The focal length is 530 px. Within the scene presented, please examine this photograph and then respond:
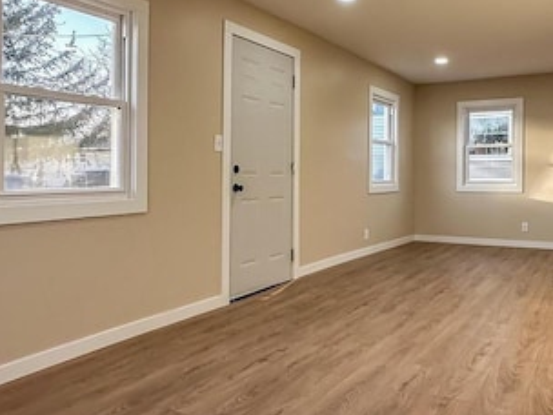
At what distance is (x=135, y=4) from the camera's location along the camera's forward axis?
11.0 feet

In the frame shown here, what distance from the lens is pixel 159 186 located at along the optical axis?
12.0 ft

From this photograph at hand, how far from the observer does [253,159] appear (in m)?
4.47

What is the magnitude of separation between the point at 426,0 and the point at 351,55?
6.42 feet

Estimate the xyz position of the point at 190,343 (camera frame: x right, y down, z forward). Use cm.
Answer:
(-47, 77, 342)

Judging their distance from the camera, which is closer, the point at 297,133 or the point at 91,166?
the point at 91,166

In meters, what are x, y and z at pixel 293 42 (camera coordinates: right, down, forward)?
(0.17, -1.55, 4.84)

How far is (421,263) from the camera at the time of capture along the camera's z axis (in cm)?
588

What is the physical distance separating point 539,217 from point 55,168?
5871mm

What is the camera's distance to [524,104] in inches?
261

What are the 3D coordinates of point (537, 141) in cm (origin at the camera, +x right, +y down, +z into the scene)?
(351, -88, 658)

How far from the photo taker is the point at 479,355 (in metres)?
2.97

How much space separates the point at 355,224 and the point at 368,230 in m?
0.35

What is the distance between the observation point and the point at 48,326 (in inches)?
123

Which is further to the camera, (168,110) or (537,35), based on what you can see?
(537,35)

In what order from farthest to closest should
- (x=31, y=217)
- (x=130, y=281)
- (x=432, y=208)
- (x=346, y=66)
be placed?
(x=432, y=208) → (x=346, y=66) → (x=130, y=281) → (x=31, y=217)

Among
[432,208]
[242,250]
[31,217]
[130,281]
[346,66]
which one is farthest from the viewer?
[432,208]

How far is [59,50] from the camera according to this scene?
122 inches

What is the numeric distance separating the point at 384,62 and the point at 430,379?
4.45 metres

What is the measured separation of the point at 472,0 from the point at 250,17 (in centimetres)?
181

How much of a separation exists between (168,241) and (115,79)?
3.63 feet

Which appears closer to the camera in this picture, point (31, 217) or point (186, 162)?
point (31, 217)

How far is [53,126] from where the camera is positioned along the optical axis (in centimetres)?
312
